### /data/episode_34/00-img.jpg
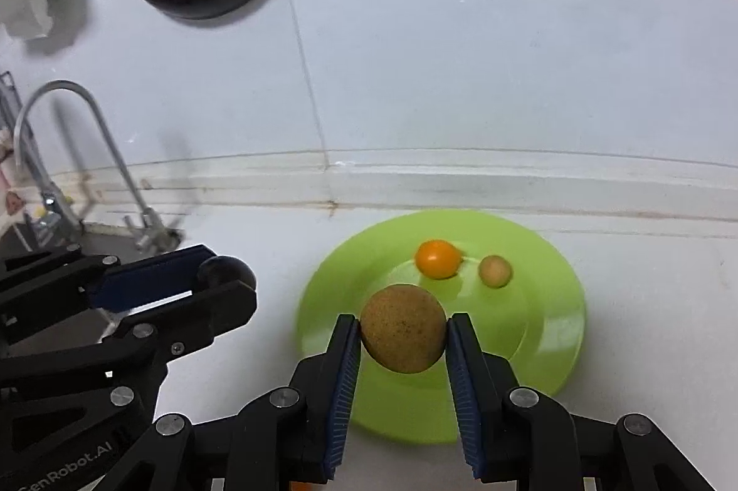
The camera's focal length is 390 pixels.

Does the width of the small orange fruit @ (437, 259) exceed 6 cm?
No.
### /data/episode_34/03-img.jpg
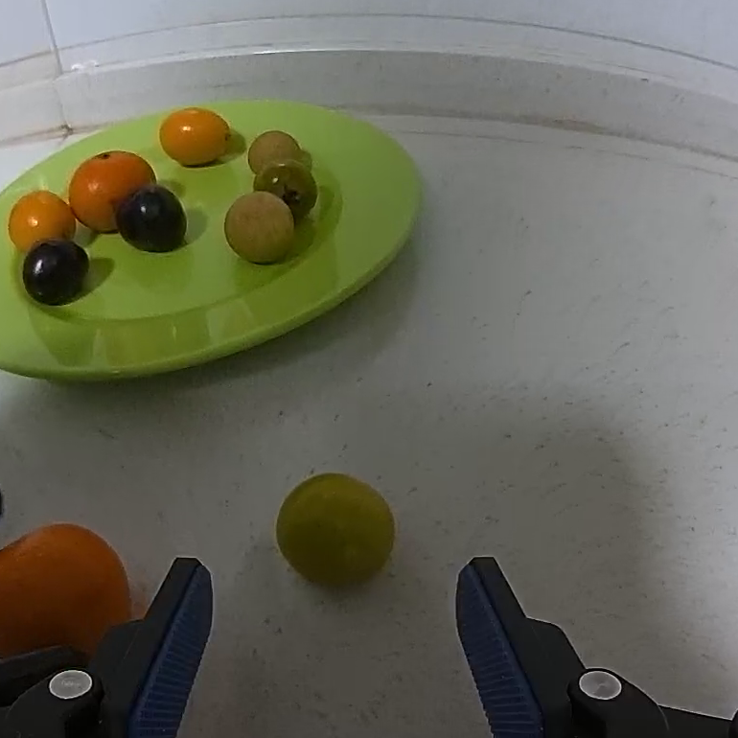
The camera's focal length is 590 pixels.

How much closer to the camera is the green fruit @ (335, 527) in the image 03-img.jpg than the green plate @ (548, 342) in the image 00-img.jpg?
11.2 cm.
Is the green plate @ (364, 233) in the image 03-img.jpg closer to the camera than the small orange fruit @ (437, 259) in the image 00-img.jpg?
Yes.
